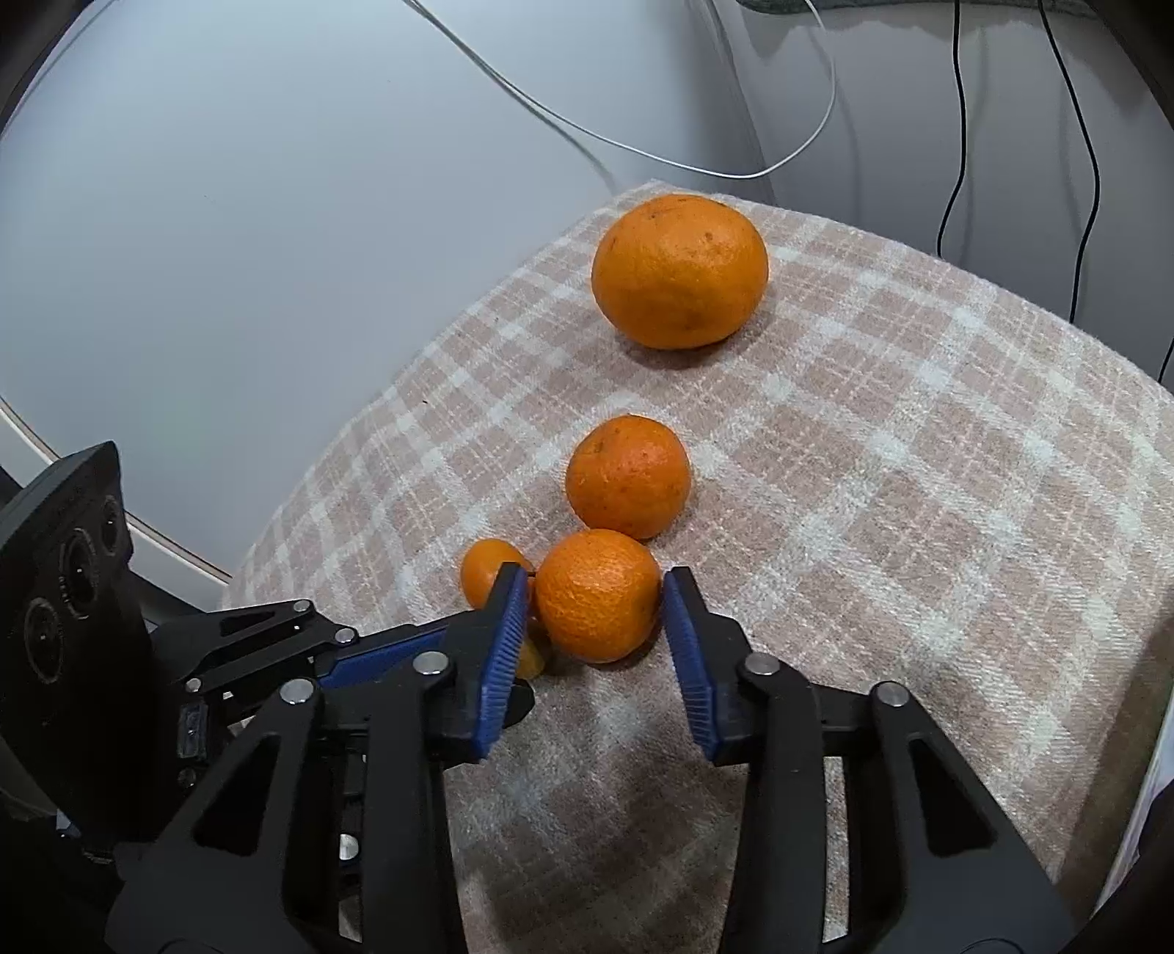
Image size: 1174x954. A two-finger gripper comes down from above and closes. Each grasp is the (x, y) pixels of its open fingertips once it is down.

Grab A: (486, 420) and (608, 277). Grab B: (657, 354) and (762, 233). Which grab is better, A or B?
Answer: B

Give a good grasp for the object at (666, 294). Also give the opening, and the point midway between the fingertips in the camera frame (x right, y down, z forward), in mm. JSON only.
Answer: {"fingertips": [[583, 313], [784, 254]], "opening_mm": 90, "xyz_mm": [38, -75, 173]}

